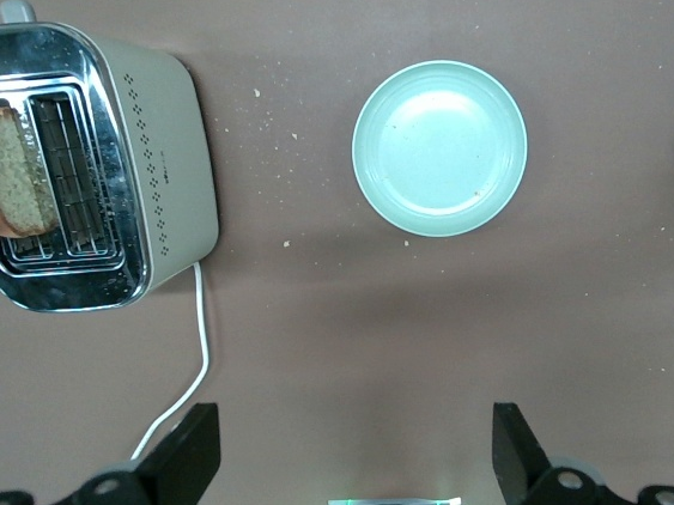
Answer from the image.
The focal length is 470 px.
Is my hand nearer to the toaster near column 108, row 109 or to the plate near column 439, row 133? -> The toaster.
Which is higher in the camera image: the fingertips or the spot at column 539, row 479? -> The fingertips.
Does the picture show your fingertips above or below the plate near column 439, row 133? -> Below.
